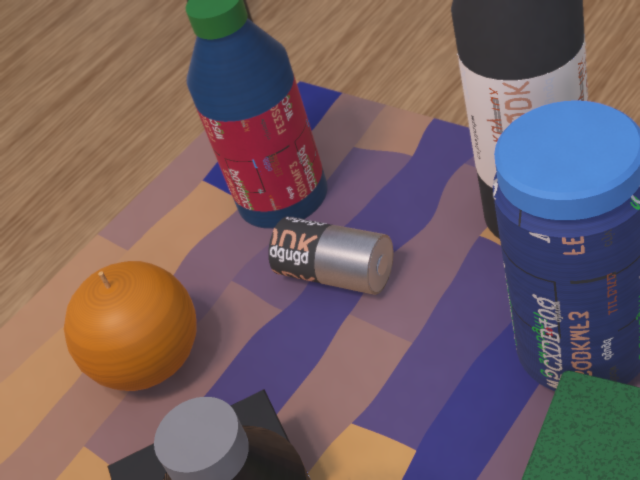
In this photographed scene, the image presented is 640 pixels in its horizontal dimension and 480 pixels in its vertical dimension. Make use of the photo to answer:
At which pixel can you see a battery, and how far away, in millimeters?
[331, 255], 525 millimeters

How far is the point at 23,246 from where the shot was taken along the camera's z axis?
1.614 meters

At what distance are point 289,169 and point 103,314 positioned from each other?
0.460 ft

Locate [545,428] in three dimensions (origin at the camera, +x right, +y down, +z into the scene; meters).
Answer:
(0.095, 0.079, 0.417)

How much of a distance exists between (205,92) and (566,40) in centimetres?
19.1

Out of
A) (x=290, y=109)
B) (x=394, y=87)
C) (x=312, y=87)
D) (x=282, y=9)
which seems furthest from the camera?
(x=282, y=9)

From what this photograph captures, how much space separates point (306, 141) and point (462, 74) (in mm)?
119

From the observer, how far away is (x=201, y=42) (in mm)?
521

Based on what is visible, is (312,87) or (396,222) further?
(312,87)

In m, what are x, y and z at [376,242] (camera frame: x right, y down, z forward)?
(0.030, 0.001, 0.520)

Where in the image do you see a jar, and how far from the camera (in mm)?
(572, 239), 384 mm

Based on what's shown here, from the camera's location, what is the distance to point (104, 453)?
50.7cm

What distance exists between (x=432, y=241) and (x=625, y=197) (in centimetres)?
18.6

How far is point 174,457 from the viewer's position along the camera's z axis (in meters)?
0.333

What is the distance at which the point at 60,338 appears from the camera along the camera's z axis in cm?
57.1

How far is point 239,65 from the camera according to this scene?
0.519 m

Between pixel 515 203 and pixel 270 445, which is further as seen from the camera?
pixel 515 203

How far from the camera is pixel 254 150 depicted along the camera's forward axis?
549 millimetres

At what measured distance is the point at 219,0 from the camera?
0.513m
